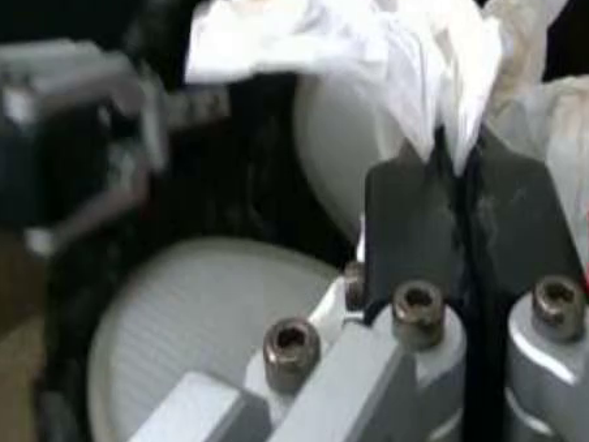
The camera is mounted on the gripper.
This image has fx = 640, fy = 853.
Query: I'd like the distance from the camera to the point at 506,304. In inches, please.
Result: Approximately 3.8 in.
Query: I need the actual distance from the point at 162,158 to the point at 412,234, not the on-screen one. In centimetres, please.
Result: Approximately 14.1 cm.
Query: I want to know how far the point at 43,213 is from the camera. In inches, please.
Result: Approximately 7.9 in.
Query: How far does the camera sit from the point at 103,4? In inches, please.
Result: Approximately 19.6 in.
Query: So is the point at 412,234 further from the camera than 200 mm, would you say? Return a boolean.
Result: False
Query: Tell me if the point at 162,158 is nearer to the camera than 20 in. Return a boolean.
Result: True
